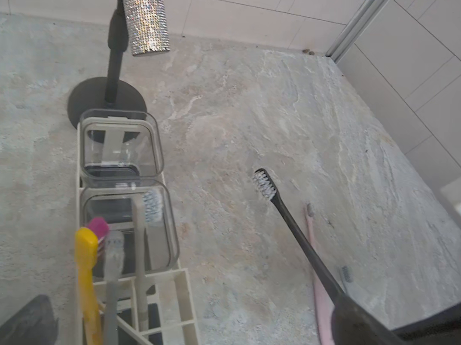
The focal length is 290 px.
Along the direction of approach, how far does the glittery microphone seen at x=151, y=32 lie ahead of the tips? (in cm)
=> 21.7 cm from the fingertips.
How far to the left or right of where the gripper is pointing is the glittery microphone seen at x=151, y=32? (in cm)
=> From here, 3.8 cm left.
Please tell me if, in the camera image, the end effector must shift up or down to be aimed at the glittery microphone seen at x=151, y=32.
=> Needs to go up.
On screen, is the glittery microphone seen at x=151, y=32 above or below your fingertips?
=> The glittery microphone seen at x=151, y=32 appears above the fingertips in the image.
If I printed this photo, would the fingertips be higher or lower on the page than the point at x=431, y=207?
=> The fingertips are lower in the photo.
